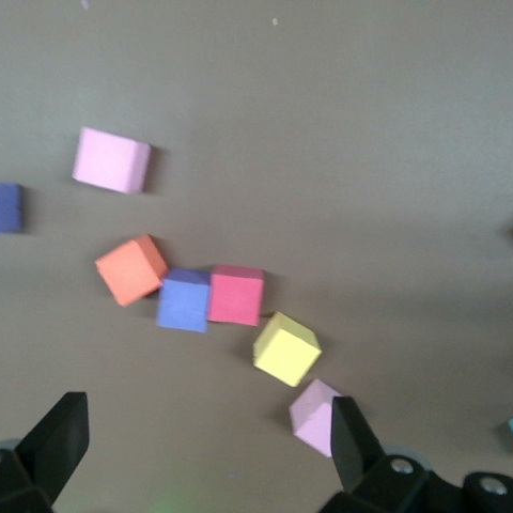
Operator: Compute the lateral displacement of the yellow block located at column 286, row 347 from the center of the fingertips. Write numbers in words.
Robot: Right seven centimetres.
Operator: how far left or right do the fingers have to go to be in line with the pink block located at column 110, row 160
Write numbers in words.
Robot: Left thirteen centimetres.
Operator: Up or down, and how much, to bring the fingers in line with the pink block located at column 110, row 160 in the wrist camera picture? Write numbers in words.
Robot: Up fifteen centimetres.
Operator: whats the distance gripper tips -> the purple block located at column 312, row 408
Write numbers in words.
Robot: Forty-one centimetres.
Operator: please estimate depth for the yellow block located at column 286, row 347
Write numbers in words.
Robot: Fifty-one centimetres.
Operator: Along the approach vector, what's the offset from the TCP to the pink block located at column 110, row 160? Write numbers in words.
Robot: Thirty-two centimetres.
